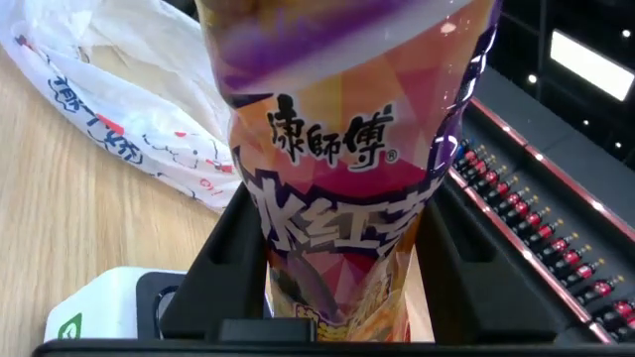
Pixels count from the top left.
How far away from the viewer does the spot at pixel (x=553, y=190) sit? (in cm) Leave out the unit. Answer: 192.2
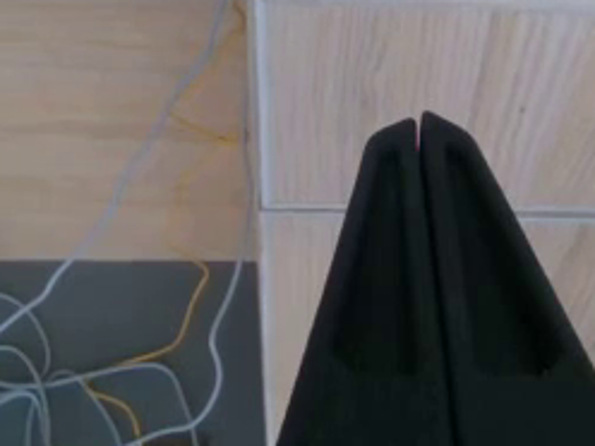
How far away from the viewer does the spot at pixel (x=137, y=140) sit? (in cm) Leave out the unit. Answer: 104.8
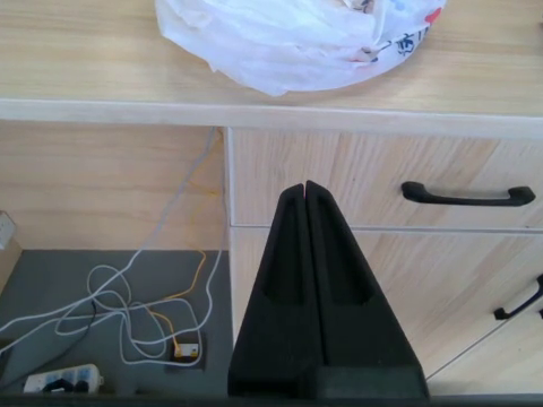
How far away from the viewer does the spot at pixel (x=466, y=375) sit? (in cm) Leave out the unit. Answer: 79.8
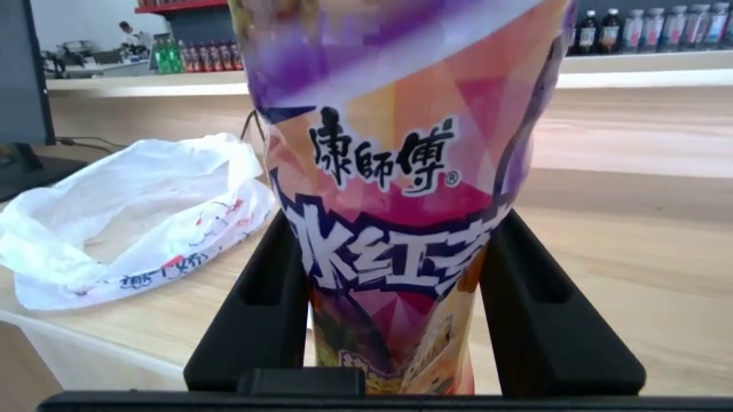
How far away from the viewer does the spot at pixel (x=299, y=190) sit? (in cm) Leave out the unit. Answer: 7.6
